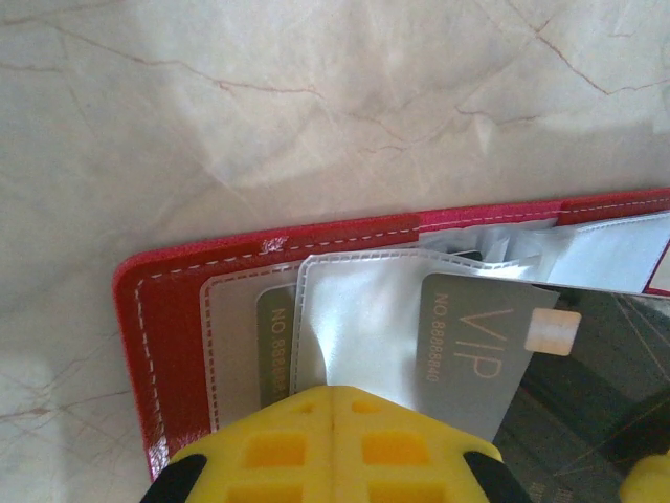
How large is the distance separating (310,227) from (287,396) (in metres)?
0.038

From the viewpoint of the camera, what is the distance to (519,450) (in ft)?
0.311

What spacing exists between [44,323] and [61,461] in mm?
32

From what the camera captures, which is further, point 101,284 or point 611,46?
point 611,46

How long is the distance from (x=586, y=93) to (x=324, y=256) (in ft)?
0.234

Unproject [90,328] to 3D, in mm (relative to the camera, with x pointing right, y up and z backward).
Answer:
(-40, -13, -68)

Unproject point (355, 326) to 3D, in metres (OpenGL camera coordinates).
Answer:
(0.006, -0.015, -0.086)

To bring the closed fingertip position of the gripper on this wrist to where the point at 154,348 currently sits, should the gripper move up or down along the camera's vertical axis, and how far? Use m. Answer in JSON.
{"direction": "up", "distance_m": 0.019}

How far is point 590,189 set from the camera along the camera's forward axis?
4.31 inches

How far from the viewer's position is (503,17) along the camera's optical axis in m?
0.074

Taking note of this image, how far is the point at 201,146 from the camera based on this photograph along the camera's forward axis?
6.2 centimetres

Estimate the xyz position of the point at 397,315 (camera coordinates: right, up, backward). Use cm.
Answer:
(1.5, -1.4, -8.9)

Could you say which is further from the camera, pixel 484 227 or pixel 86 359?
pixel 484 227

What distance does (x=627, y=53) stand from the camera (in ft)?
0.302

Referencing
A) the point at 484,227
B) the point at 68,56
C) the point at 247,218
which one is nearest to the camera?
the point at 68,56

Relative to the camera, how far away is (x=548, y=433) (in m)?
0.091

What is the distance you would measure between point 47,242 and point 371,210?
54mm

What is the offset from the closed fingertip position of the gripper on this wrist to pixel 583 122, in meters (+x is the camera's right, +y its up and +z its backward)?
(0.059, 0.066, -0.003)

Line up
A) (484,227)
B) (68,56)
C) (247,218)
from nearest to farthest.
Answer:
(68,56), (247,218), (484,227)

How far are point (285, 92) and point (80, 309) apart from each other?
48 mm

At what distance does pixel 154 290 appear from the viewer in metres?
0.067

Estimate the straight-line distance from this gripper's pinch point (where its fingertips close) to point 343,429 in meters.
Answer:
0.023

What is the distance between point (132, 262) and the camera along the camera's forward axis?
0.212 feet

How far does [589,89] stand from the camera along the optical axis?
0.302 feet

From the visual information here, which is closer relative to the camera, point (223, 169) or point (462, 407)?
point (223, 169)

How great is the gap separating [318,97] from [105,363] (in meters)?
0.059

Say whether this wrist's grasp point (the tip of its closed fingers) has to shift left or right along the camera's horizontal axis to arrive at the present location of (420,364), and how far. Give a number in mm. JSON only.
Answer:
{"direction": "right", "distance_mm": 20}
